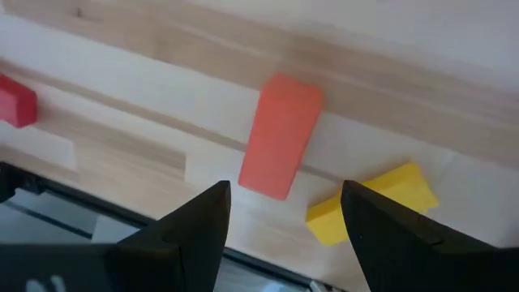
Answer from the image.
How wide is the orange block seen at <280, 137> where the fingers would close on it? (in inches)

about 1.2 in

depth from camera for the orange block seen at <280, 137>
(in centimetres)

about 13.4 cm

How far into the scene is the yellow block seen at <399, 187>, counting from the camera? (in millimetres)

about 155 mm

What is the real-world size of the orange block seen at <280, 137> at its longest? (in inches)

about 2.6 in

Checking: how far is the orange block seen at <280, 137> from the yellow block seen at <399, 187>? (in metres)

about 0.080 m

